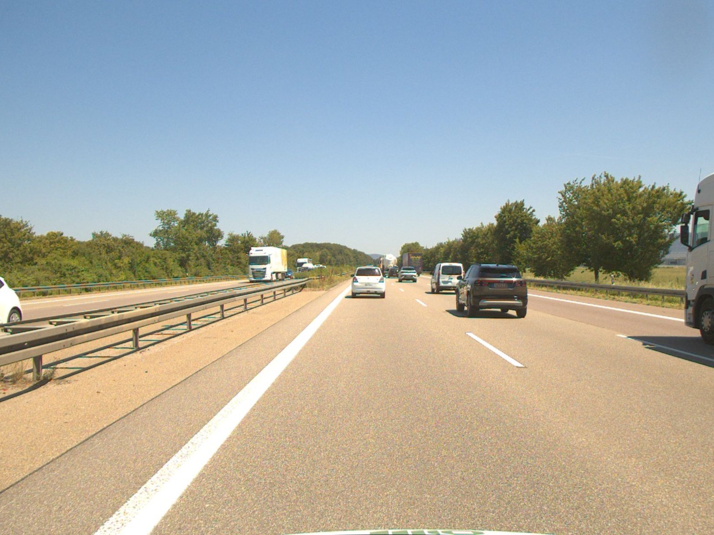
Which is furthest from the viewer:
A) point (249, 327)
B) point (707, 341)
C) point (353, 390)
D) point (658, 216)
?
point (658, 216)

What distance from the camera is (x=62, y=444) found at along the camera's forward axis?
6276 millimetres

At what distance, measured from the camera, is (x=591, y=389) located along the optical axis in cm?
916

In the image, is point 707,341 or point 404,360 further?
point 707,341

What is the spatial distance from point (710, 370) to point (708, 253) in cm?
503

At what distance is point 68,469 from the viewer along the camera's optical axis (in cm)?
550

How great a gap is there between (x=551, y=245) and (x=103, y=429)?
67.6 m

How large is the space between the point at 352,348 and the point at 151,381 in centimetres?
475

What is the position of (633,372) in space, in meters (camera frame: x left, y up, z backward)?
(-4.17, -1.51, -10.71)

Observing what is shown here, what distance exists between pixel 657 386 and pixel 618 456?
4.01 meters

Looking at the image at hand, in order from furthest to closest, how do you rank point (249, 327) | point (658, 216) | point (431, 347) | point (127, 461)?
point (658, 216) > point (249, 327) > point (431, 347) > point (127, 461)

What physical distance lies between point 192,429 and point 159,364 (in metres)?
4.56

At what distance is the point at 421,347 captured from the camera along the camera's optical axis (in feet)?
45.7

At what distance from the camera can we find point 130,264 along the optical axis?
3103 inches

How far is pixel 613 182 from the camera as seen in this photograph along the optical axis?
54.4 meters

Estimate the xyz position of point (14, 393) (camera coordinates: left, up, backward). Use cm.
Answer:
(408, -143, -879)

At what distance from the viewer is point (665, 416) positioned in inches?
299

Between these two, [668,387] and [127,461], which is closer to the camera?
[127,461]

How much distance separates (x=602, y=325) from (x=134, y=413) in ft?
49.8

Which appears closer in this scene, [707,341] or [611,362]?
[611,362]

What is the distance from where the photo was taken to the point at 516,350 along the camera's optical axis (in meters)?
13.5

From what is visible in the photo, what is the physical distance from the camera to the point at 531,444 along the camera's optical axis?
20.8ft

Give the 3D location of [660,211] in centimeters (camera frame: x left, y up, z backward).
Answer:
(-2167, 385, -5048)
